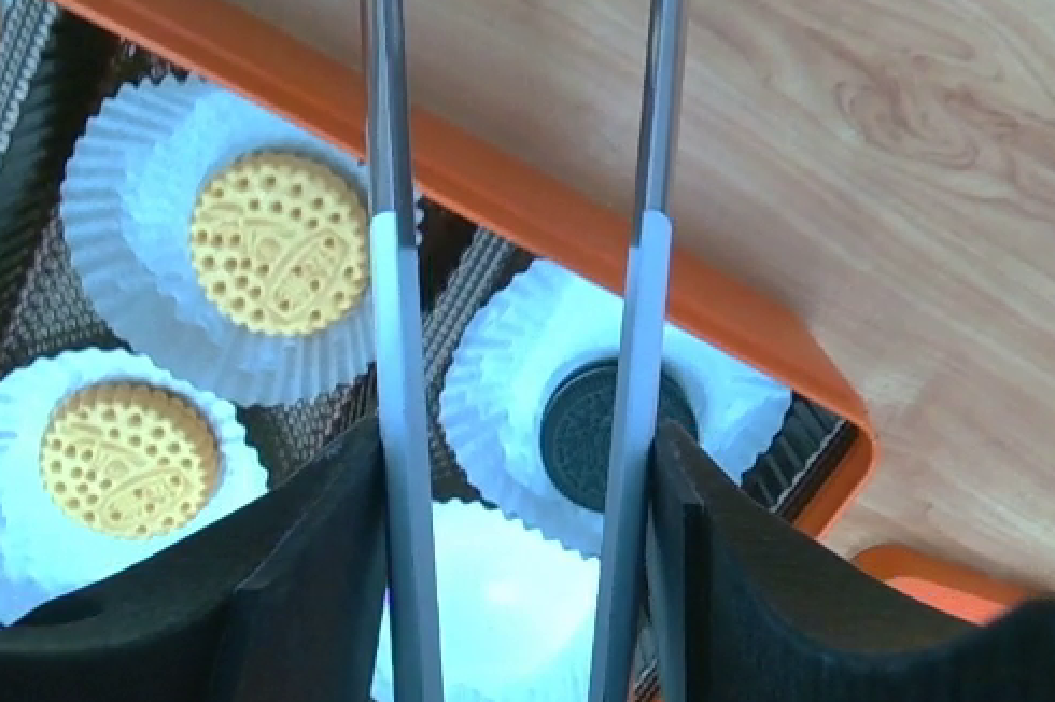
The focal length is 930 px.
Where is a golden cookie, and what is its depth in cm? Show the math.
Location: (278, 214)
Edges: (278, 153), (278, 334)
Span in the image = 334 - 153 = 181 px
Actual span: about 4.7 cm
Distance = focal length * actual span / span in the image = 930 * 4.7 / 181 = 24.1 cm
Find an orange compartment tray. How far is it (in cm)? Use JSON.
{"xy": [278, 78], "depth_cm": 18.9}
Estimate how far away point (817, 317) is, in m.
0.273
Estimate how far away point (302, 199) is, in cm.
23.1
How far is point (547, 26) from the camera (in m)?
0.235
